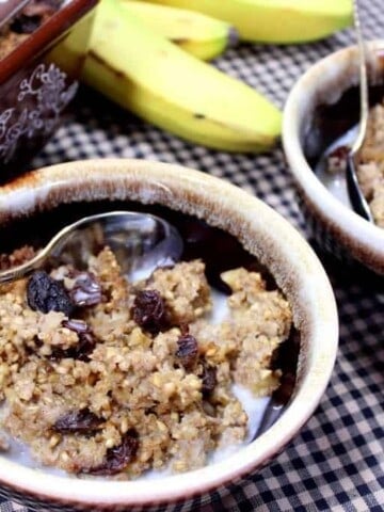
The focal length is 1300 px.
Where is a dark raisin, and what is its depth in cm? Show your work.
Pixel: (117, 456)
Endpoints: (91, 474), (138, 437)
Span in the image = sqrt((138 - 91)**2 + (474 - 437)**2) = 60 px
Real span ~ 1.6 cm
Distance from the camera = focal length * real span / span in the image = 1300 * 1.6 / 60 = 34.7 cm
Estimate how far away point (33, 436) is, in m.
0.355
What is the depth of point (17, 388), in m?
0.357
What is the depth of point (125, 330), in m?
0.376
